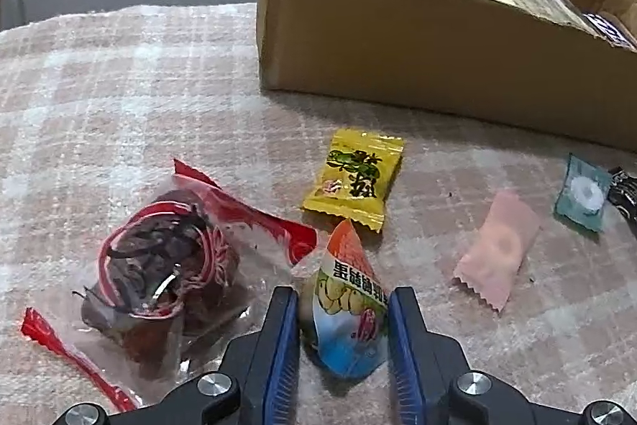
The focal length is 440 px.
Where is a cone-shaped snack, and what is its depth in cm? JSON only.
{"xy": [344, 305], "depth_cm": 10.7}
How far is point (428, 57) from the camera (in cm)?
16.9
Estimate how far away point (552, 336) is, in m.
0.137
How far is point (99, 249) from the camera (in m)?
0.128
